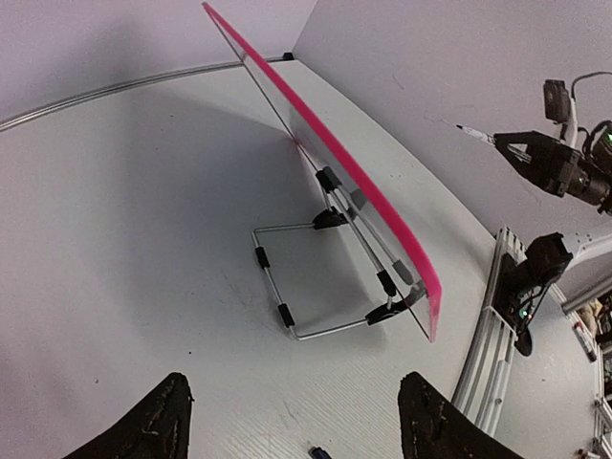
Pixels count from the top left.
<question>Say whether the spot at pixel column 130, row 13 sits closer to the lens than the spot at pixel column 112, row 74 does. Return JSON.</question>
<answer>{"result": true}</answer>
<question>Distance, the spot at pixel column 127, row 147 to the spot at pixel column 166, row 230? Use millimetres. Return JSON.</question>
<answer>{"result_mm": 149}</answer>
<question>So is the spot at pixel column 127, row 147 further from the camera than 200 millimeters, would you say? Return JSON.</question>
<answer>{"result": true}</answer>
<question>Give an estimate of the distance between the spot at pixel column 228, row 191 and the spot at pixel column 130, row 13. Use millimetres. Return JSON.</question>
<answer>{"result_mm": 354}</answer>
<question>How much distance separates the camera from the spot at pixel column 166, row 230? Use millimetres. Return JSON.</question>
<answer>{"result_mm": 360}</answer>
